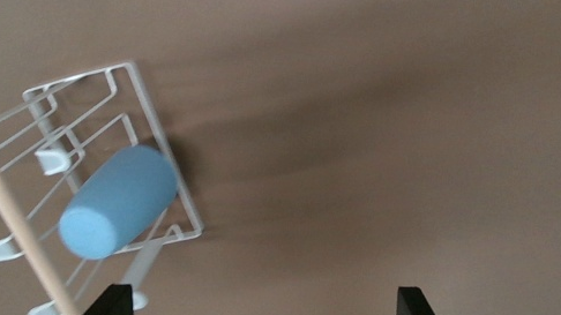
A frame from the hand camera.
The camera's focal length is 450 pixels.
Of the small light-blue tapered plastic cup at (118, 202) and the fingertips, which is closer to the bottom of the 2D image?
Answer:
the fingertips
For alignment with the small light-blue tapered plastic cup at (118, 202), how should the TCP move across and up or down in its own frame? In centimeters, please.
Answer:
15.0 left, 2.9 down
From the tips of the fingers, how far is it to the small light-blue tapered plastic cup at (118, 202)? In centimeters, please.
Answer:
28.1
